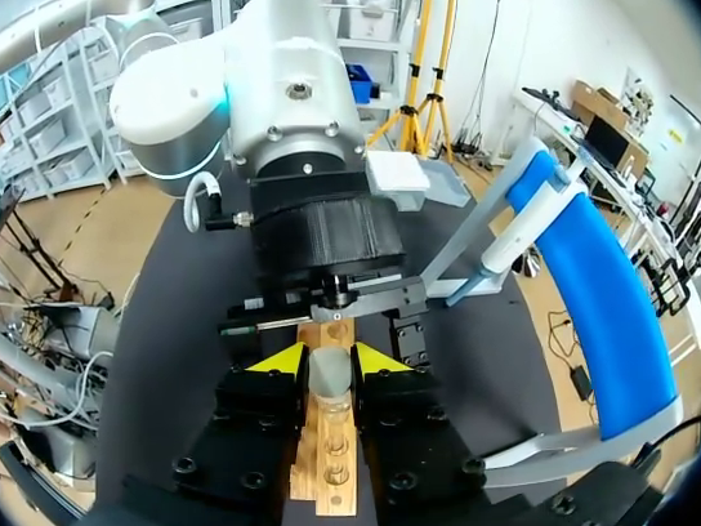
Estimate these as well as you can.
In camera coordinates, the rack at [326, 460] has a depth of 20 cm.
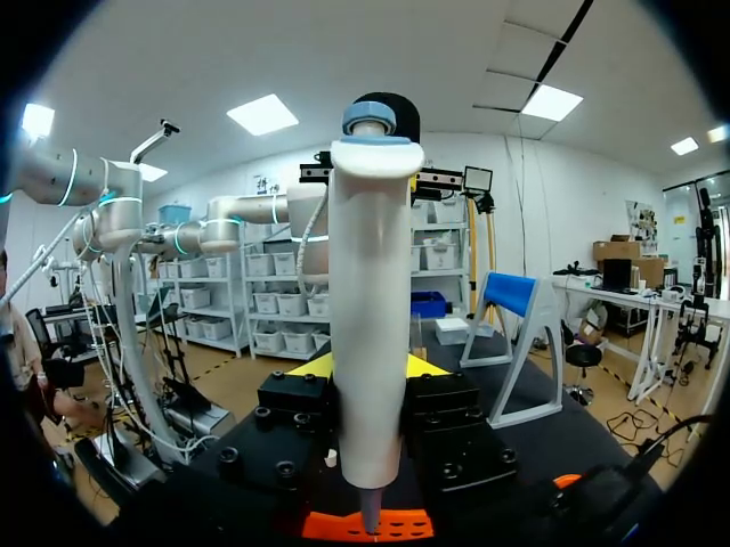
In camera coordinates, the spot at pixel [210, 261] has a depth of 245 cm.
